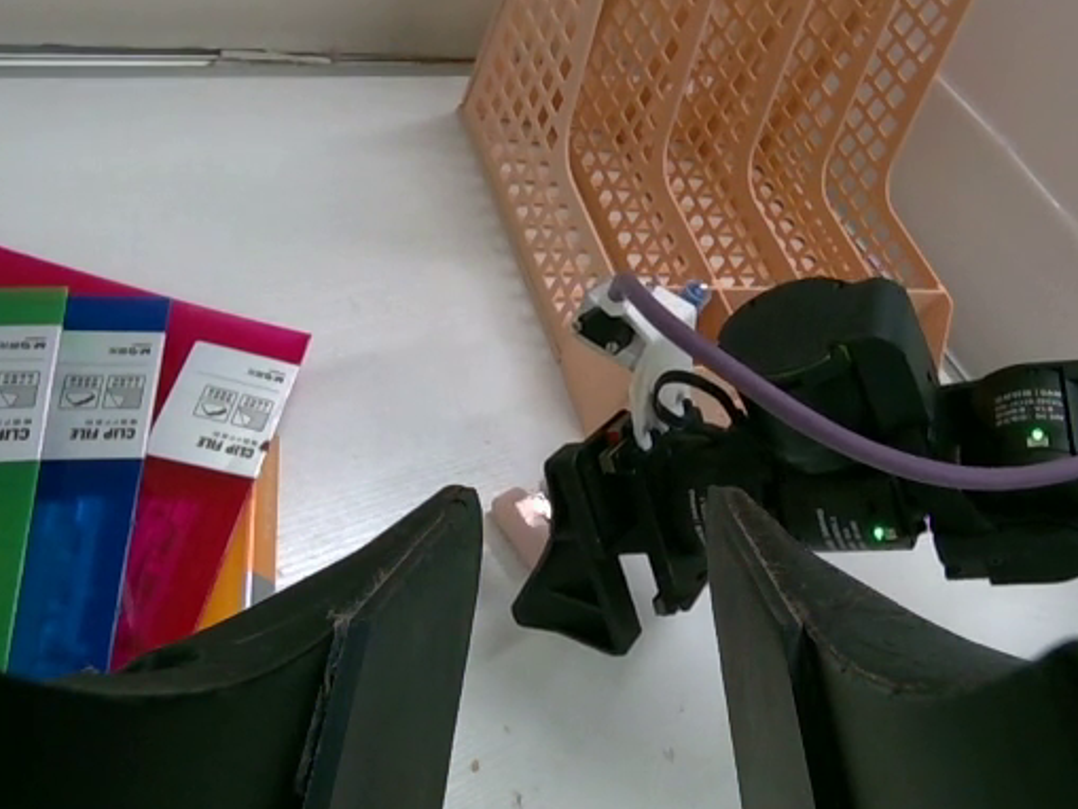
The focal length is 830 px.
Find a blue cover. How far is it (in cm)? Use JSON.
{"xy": [83, 498], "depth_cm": 35.3}
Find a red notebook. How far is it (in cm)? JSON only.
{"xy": [191, 505], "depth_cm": 38.3}
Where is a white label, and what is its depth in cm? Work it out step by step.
Pixel: (225, 403)
Opposite edges: (172, 391), (273, 430)
Apparent size = sqrt((273 - 172)**2 + (430 - 391)**2) = 108 px
True size ~ 5.2 cm
Distance from the camera = focal length * true size / apparent size = 830 * 5.2 / 108 = 40.0 cm
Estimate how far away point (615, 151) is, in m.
0.717
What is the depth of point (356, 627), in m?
0.084
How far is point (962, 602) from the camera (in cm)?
61.6
